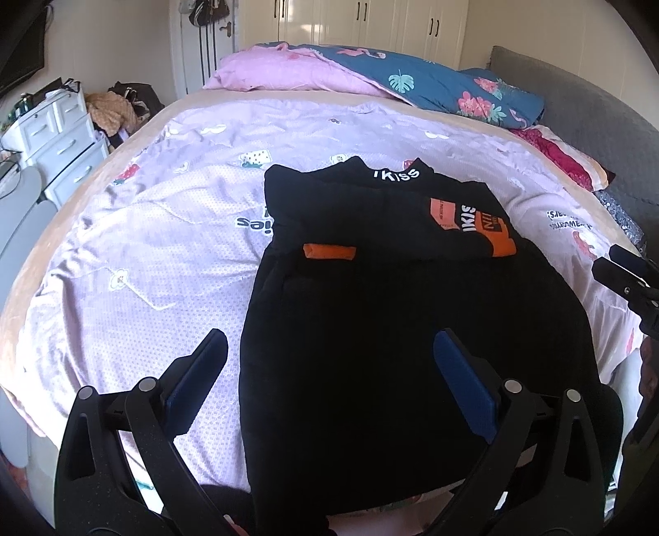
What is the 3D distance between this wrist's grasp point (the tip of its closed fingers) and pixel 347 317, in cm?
8.8

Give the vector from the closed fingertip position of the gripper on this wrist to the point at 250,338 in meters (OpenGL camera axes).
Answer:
(-0.060, -0.024, -0.053)

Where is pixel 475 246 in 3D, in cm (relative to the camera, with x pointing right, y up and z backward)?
(18.6, 2.0, -28.5)

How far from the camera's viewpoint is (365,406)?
0.553ft

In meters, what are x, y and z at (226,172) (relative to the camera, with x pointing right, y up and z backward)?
(-0.163, 0.142, -0.362)

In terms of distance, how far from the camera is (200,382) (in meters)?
0.08

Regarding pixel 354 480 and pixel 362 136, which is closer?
pixel 354 480

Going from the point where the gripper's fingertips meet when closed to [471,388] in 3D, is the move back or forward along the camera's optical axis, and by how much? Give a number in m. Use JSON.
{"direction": "back", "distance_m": 0.059}

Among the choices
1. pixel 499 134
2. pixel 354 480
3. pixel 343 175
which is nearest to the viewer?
pixel 354 480

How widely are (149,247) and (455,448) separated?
1.287ft

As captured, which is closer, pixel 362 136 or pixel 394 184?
pixel 394 184

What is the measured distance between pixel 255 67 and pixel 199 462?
1.33 meters

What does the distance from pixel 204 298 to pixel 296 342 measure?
10.6cm

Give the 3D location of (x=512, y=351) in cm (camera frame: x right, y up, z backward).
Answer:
(18.6, -9.0, -19.7)

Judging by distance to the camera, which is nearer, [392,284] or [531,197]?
[392,284]

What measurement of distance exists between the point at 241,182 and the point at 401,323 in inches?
11.89

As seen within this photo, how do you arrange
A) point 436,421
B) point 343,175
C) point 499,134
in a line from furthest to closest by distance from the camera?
point 499,134, point 343,175, point 436,421

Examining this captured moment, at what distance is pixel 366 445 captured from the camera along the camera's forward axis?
0.491 ft

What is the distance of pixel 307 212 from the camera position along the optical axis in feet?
1.03

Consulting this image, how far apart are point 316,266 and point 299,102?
0.59m

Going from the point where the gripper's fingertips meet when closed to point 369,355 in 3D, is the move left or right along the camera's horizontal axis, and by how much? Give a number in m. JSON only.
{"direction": "right", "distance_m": 0.033}

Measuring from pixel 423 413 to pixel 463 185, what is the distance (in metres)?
0.39

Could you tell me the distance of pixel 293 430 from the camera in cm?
15.2

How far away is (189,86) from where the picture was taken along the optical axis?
7.505ft

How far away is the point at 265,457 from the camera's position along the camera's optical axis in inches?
5.44

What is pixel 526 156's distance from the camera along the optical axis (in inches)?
24.41

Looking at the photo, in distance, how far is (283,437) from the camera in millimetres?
148
